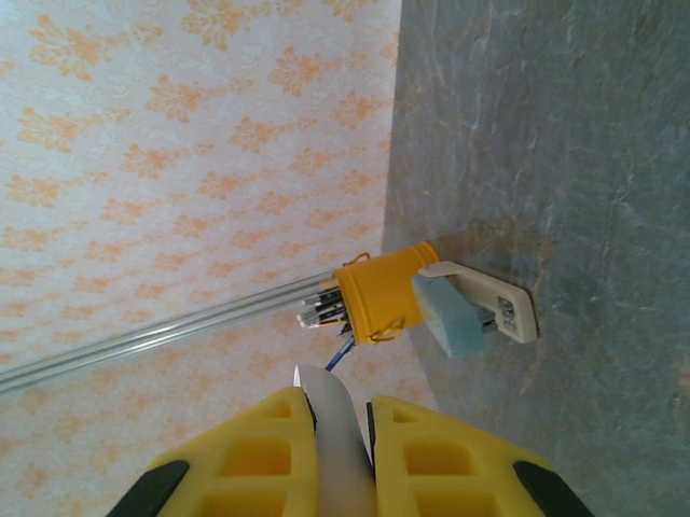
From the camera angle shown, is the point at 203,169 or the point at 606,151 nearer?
the point at 606,151

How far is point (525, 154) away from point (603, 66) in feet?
0.253

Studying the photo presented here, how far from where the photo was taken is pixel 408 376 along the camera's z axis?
0.798 meters

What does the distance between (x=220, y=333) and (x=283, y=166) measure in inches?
17.20

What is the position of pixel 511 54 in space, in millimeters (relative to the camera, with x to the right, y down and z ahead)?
(93, -115, 240)

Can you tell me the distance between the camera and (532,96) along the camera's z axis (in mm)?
233

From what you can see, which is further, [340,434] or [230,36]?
[230,36]

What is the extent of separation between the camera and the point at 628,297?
0.208 m

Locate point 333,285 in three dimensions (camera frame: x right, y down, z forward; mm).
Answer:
(-19, 37, 501)

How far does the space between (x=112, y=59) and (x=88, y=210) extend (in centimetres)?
21.9

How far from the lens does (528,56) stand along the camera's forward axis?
0.742 ft

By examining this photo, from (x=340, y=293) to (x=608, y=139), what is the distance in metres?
0.306

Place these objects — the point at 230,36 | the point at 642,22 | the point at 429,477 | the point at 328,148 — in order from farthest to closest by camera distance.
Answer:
1. the point at 328,148
2. the point at 230,36
3. the point at 642,22
4. the point at 429,477

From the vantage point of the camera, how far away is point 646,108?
0.167m

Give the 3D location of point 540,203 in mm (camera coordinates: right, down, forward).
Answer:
(117, -32, 256)

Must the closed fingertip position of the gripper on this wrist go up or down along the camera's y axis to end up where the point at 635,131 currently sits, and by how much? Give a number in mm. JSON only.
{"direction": "up", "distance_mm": 87}

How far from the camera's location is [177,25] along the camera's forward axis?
36.1cm

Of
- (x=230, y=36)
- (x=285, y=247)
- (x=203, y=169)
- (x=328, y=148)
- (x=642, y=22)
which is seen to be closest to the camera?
(x=642, y=22)

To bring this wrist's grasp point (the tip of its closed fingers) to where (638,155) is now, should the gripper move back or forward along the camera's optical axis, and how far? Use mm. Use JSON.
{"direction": "forward", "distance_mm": 84}

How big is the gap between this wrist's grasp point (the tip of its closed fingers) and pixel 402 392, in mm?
733

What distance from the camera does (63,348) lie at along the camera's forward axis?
0.797 m

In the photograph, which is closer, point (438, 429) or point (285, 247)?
point (438, 429)

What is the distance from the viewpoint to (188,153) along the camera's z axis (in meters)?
0.487

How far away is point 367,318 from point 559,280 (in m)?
0.225

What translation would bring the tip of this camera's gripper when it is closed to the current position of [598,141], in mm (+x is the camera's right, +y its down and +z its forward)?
(117, -88, 103)

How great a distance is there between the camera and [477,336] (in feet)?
0.981

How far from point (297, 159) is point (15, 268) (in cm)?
40.9
